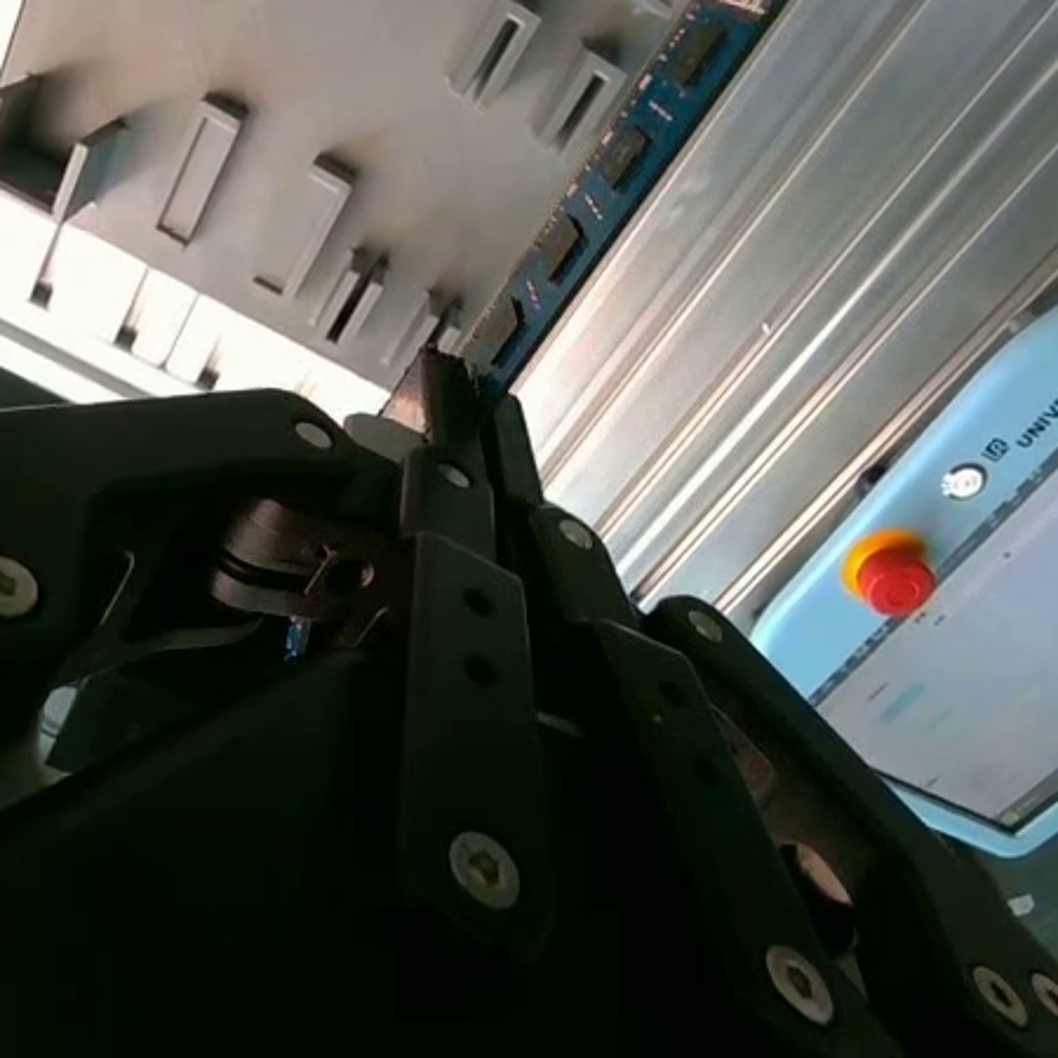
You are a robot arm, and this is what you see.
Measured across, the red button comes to 2.8 centimetres.
